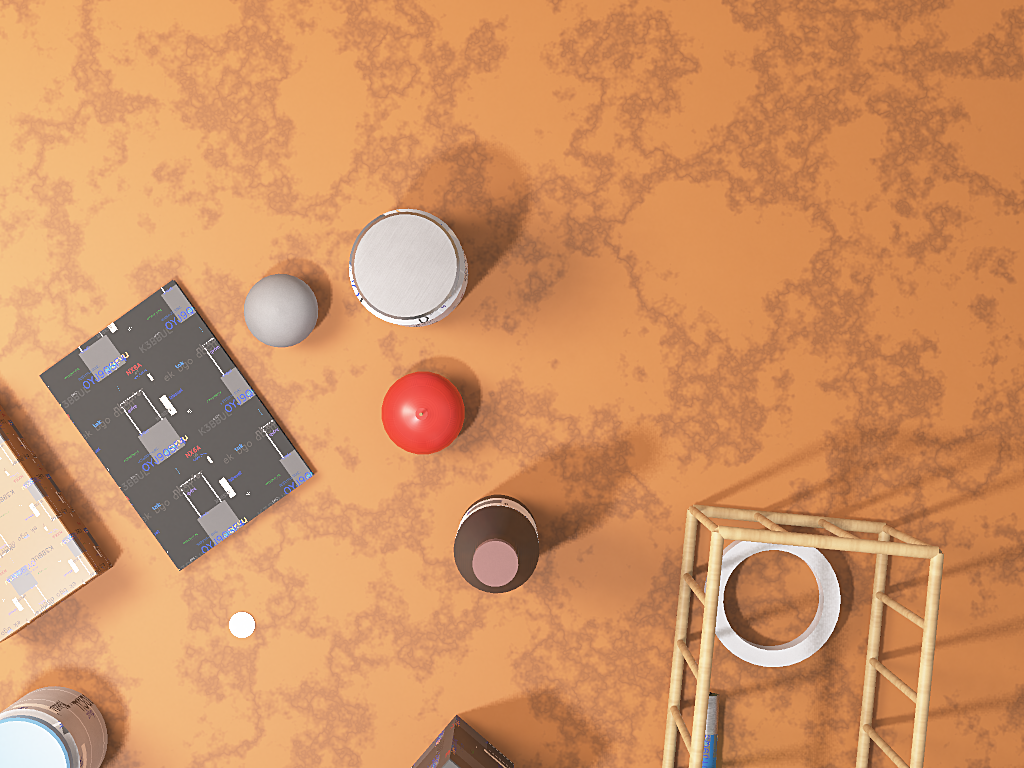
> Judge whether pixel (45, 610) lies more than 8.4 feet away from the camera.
no
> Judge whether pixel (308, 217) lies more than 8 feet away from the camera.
no
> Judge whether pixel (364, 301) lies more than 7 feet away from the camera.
no
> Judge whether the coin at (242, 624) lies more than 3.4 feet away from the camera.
yes
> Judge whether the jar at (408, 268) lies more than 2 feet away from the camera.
yes
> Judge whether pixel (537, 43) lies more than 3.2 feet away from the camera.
yes
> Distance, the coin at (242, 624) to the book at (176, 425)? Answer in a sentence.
The estimated distance from the book at (176, 425) to the coin at (242, 624) is 0.5 feet.
